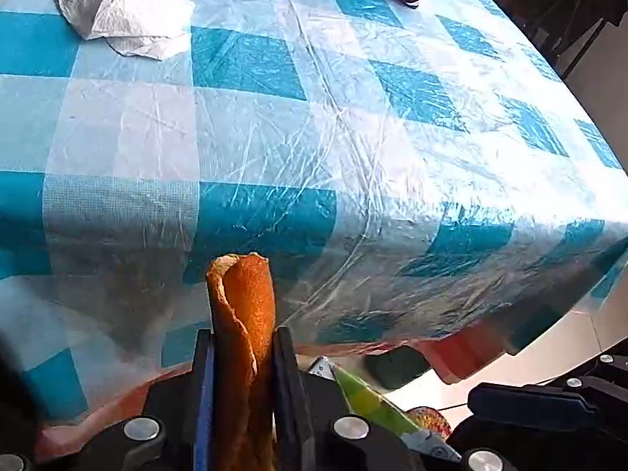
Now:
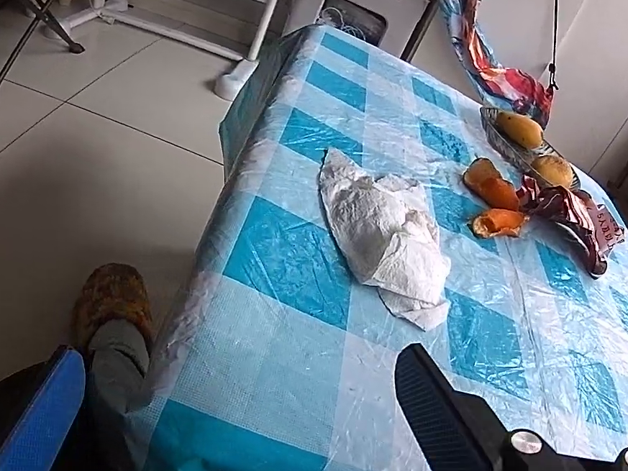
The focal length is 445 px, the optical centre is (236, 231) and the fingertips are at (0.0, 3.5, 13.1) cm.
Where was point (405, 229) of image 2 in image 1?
out of view
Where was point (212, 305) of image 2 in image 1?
out of view
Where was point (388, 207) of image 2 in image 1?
out of view
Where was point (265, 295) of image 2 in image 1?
out of view
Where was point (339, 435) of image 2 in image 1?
[56, 154]
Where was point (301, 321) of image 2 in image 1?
[25, 82]
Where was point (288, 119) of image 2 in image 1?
out of view
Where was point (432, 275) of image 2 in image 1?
[163, 15]
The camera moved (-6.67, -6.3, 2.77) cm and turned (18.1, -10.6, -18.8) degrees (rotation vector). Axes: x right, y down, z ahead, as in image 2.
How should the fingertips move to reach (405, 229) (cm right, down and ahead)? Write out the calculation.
In image 1: out of view, so can't triangulate
Depth by eye ≈ 21.0 cm
Right of the camera ≈ 8.4 cm
Down from the camera ≈ -0.1 cm
From the fingertips = (right, down, depth) − fingertips = (8.4, -0.1, 21.0) − (0.0, 3.5, 13.1) = (8.4, -3.6, 7.9) cm
Between the fingers? no
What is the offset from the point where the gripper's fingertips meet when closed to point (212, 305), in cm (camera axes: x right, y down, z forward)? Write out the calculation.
In image 1: out of view, so can't triangulate
Depth by eye ≈ 16.1 cm
Right of the camera = (x − centre x) × depth / focal length = (212 − 236) × 16.1 / 445 = -0.9 cm
Down from the camera = (y − centre y) × depth / focal length = (305 − 231) × 16.1 / 445 = 2.7 cm
From the fingertips = (right, down, depth) − fingertips = (-0.9, 2.7, 16.1) − (0.0, 3.5, 13.1) = (-0.9, -0.8, 3.0) cm
Between the fingers? no
